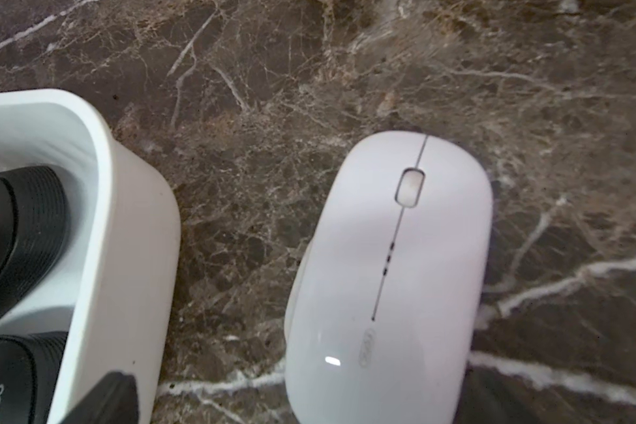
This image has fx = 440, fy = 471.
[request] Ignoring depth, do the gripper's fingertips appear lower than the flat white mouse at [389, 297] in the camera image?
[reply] Yep
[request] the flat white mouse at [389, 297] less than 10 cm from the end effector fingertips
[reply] Yep
